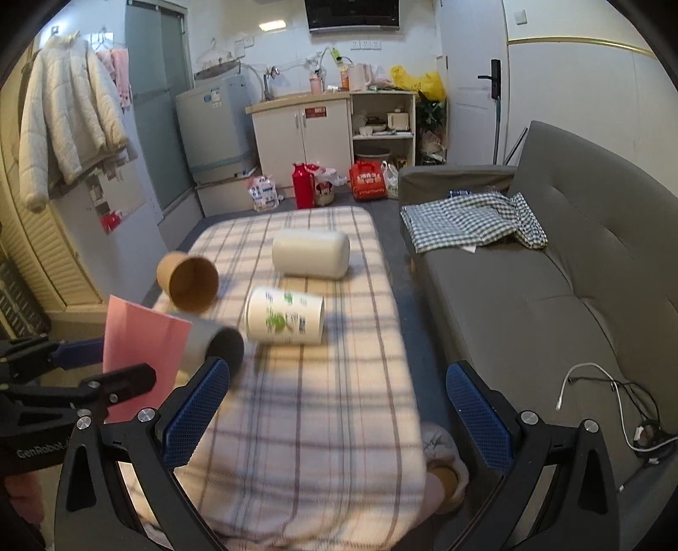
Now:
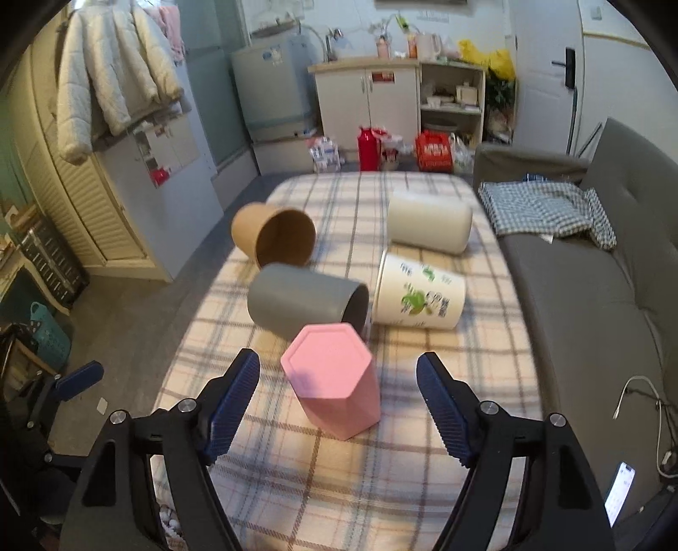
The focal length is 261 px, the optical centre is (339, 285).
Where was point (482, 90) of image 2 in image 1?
[413, 114]
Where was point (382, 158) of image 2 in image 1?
[316, 192]
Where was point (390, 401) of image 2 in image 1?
[267, 404]
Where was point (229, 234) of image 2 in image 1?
hidden
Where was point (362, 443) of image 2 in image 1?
[246, 438]
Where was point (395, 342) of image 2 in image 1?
[274, 357]
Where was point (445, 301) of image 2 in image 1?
[302, 320]
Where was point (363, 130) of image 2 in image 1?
[297, 167]
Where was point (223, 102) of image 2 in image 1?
[168, 146]
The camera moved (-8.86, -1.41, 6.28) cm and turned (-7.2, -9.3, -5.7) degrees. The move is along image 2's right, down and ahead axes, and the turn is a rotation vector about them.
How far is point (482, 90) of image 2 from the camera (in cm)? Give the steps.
Same point in image 1: (413, 114)
Lens distortion: too large to triangulate
Depth by eye ≈ 126.0 cm
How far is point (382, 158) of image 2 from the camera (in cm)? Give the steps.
Same point in image 1: (316, 192)
Lens distortion: too large to triangulate
Depth by eye ≈ 155.3 cm
